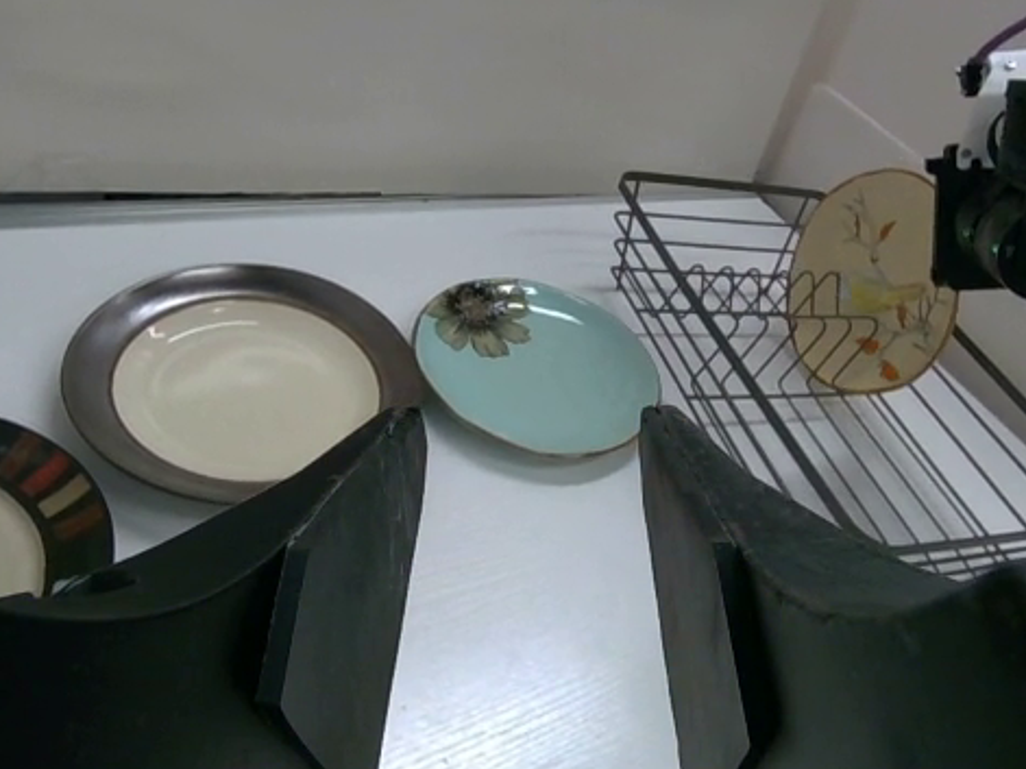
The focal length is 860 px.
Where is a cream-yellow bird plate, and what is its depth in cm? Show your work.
Location: (872, 319)
Opposite edges: (845, 184), (890, 388)
Span in the image = sqrt((890 - 845)**2 + (388 - 184)**2) = 209 px
Real span ~ 18.8 cm
Depth = focal length * real span / span in the image = 860 * 18.8 / 209 = 77.4 cm
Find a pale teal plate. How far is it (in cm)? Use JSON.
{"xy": [523, 358], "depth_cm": 68.4}
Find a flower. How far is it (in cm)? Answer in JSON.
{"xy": [480, 312], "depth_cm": 70.2}
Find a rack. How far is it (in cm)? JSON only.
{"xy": [944, 467], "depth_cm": 76.0}
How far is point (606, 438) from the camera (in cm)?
63.1
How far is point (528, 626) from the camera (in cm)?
50.3
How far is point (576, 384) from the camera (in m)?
0.68
